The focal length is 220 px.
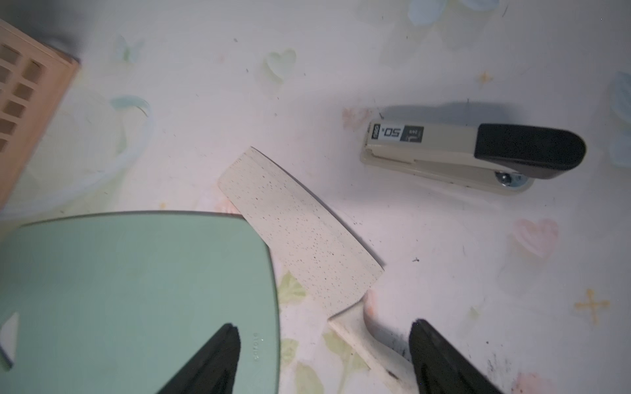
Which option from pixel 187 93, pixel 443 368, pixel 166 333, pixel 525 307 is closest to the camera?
pixel 443 368

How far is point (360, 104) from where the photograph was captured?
237mm

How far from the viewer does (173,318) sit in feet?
0.757

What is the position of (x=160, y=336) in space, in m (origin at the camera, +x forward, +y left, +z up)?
(0.230, 0.162, -0.132)

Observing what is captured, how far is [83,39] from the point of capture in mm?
287

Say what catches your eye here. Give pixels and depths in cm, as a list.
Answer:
- cutting board (137, 289): 23.9 cm
- handle (355, 339): 20.9 cm
- knife (301, 235): 22.6 cm

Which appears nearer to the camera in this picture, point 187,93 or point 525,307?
point 525,307

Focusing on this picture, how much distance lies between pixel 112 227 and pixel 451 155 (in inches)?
14.08

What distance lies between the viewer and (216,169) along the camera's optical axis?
9.69 inches

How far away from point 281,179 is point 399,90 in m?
0.153

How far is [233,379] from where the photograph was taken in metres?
0.089

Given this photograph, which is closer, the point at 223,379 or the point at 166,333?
the point at 223,379

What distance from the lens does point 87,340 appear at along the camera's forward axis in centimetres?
23.9

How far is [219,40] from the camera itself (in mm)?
266

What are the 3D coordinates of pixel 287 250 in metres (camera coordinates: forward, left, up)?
(0.226, 0.028, -0.047)

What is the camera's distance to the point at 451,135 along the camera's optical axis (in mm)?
187

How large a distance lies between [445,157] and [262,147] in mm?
179

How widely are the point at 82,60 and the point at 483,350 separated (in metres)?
0.544
